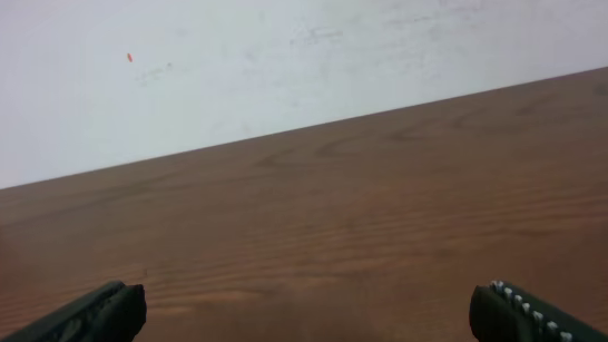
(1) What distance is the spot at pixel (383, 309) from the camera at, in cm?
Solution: 28.8 centimetres
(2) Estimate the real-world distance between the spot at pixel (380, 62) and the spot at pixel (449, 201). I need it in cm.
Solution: 29.1 centimetres
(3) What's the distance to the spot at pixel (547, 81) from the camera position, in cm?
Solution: 61.9 centimetres
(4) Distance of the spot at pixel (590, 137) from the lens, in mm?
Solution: 445 millimetres
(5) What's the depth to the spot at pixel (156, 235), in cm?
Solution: 42.9 centimetres
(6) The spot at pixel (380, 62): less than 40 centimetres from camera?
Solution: nope
